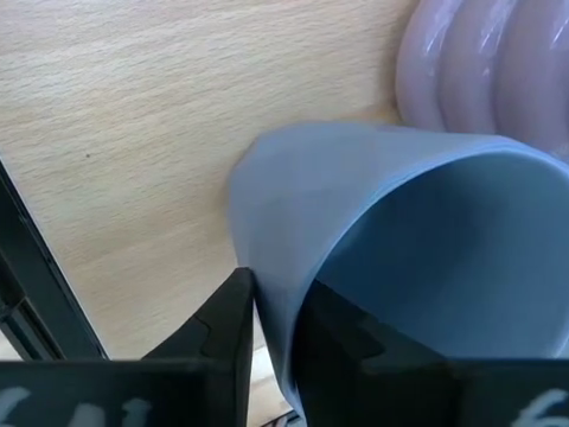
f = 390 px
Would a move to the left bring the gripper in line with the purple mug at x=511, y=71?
no
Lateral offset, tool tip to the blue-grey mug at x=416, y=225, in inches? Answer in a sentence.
The lateral shift required before the jaws line up with the blue-grey mug at x=416, y=225 is 2.4 in to the right.
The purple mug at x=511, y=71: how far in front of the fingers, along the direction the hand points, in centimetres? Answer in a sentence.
Ignoring sideways offset, the purple mug at x=511, y=71 is ahead of the fingertips along the tool axis by 3.7 cm.
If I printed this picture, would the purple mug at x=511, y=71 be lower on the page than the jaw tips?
No.
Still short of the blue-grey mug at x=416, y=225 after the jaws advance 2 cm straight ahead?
yes
